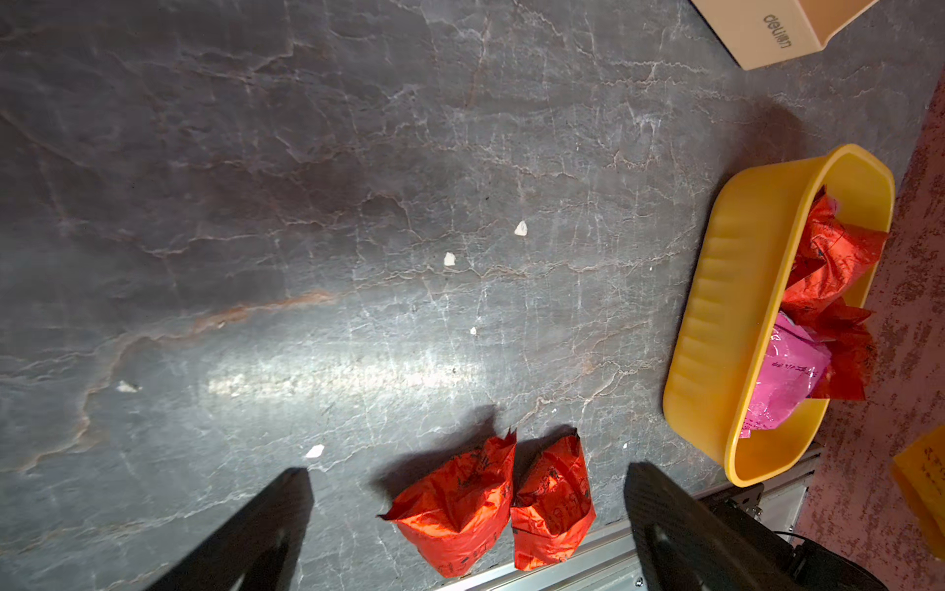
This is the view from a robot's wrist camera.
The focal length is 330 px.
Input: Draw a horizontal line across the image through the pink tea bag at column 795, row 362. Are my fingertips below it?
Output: yes
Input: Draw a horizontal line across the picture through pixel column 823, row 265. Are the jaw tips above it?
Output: no
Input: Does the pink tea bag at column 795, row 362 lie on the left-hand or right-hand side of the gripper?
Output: right
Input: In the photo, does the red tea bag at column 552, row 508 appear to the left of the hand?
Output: no
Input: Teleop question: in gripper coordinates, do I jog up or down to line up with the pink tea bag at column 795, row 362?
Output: down
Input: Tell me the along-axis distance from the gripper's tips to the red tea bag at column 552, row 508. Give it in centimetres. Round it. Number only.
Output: 7
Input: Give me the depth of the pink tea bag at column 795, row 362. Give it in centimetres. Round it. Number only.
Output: 23
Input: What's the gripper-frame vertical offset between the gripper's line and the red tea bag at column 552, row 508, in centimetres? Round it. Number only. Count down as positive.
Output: 12
